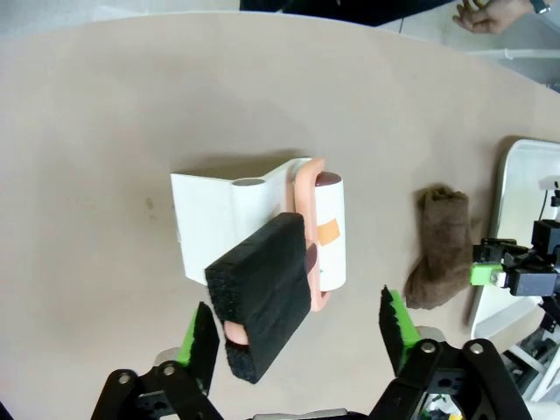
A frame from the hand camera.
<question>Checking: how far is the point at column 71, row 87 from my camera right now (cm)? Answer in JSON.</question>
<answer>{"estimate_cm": 21.2}</answer>
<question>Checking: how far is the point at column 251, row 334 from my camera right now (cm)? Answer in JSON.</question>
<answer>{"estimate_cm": 16.1}</answer>
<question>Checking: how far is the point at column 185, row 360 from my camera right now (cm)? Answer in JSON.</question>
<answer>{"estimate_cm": 10.6}</answer>
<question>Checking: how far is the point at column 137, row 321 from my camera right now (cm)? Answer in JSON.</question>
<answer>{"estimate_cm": 30.2}</answer>
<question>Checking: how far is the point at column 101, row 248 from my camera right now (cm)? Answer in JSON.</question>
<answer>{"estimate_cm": 26.7}</answer>
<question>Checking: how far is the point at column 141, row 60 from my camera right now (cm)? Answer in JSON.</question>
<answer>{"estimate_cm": 22.6}</answer>
